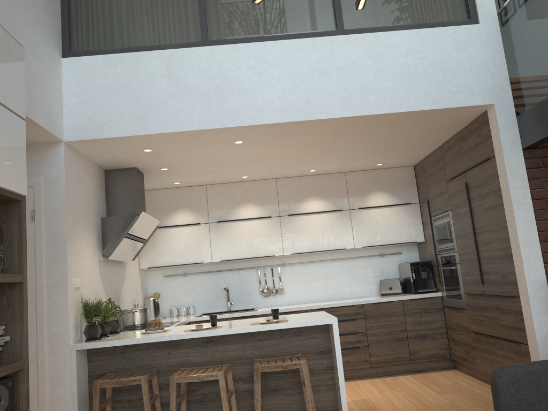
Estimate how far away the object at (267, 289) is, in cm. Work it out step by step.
Edge pixels: (264, 268), (268, 296)
Physical size: about 35.4 cm
Size in the image = sqrt((268 - 264)^2 + (296 - 268)^2) = 28 px
Focal length: about 470 px
Distance = focal length * physical size / size in the image = 470 * 35.4 / 28 = 594.2 cm
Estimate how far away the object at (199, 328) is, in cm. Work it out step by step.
Edge pixels: (186, 330), (214, 328)
Physical size: about 21.7 cm
Size in the image = sqrt((214 - 186)^2 + (330 - 328)^2) = 28 px
Distance = focal length * physical size / size in the image = 470 * 21.7 / 28 = 364.2 cm
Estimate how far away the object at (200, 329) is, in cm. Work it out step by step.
Edge pixels: (184, 330), (221, 328)
Physical size: about 29.1 cm
Size in the image = sqrt((221 - 184)^2 + (330 - 328)^2) = 37 px
Distance = focal length * physical size / size in the image = 470 * 29.1 / 37 = 369.6 cm
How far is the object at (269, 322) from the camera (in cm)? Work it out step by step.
Edge pixels: (259, 322), (282, 320)
Physical size: about 17.9 cm
Size in the image = sqrt((282 - 259)^2 + (322 - 320)^2) = 23 px
Distance = focal length * physical size / size in the image = 470 * 17.9 / 23 = 365.8 cm
